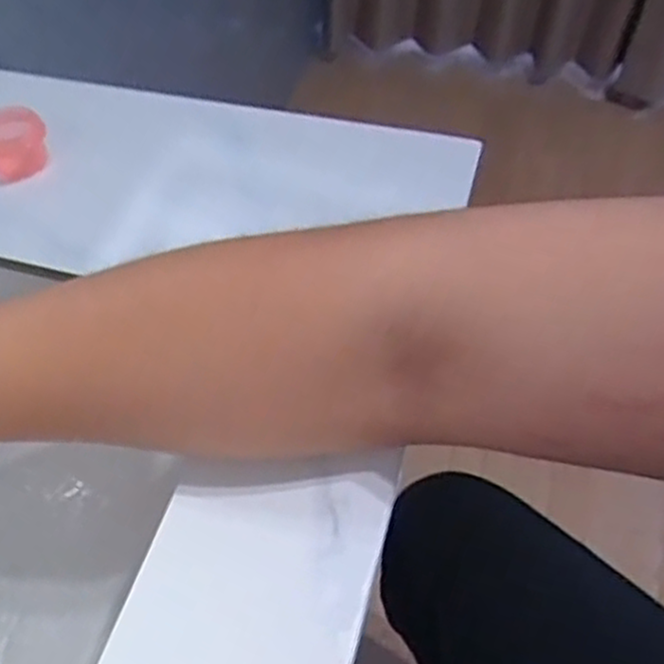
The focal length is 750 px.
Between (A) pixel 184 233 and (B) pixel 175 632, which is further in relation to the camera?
(A) pixel 184 233

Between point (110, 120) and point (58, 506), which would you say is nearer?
point (58, 506)

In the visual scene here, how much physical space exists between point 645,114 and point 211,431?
2.010 m

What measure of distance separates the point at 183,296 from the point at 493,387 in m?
0.124

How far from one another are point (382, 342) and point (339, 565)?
95mm

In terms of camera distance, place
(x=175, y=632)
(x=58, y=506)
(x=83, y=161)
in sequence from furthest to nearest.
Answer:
(x=83, y=161) > (x=58, y=506) > (x=175, y=632)

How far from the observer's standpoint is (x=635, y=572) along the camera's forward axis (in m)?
0.659

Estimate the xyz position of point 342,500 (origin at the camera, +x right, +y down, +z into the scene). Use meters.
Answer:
(0.003, 0.074, 0.328)

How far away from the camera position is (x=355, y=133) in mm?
499

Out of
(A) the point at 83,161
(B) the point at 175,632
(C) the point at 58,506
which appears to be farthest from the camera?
(A) the point at 83,161

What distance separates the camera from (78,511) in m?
0.403

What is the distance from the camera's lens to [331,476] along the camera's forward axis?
1.092ft

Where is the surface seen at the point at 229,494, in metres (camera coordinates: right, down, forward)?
(-0.046, 0.072, 0.326)

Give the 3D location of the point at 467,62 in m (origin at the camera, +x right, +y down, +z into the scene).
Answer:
(0.333, -0.690, 2.030)

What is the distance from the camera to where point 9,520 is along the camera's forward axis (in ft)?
1.364

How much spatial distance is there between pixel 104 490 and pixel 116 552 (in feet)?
0.117

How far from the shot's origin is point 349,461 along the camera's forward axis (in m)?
0.330

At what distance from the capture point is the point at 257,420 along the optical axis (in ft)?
1.013

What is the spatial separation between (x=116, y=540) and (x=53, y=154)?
25.4 centimetres

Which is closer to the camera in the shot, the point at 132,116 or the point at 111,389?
the point at 111,389

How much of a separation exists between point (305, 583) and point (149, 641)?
0.067 metres

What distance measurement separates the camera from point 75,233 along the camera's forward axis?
438 millimetres

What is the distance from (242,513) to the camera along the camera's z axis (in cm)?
31.8
